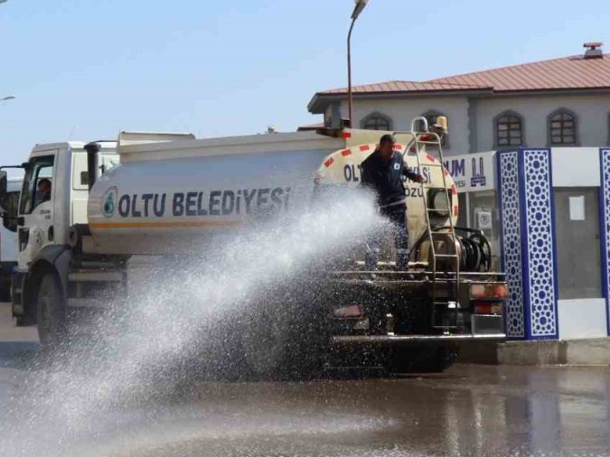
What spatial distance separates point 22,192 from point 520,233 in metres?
7.54

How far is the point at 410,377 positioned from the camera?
1619cm

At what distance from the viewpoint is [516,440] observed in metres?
10.4

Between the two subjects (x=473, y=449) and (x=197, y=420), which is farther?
(x=197, y=420)

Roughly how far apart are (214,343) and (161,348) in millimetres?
929

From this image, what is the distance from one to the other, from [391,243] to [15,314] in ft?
22.3

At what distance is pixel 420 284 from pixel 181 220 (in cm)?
345

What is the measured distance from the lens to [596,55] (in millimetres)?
72973

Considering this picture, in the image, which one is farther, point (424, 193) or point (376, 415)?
point (424, 193)

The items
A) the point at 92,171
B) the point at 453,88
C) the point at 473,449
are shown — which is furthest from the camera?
the point at 453,88

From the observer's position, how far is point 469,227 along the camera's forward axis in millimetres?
18615

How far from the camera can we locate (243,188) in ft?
54.4

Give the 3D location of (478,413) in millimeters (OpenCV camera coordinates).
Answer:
(1466, 1562, 12237)

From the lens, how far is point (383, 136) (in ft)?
51.1

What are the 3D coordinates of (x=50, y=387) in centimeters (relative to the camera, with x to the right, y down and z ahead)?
(-258, 161, 1459)

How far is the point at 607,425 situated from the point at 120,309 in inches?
309

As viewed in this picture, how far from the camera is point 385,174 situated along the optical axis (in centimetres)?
1542

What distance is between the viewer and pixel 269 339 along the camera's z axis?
50.8 feet

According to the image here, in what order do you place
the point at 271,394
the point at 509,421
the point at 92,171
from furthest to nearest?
1. the point at 92,171
2. the point at 271,394
3. the point at 509,421

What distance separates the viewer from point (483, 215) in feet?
61.7

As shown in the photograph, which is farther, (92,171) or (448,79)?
(448,79)

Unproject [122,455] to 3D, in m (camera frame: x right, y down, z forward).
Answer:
(-1.23, 1.53, 9.73)

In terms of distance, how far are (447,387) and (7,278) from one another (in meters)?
20.8
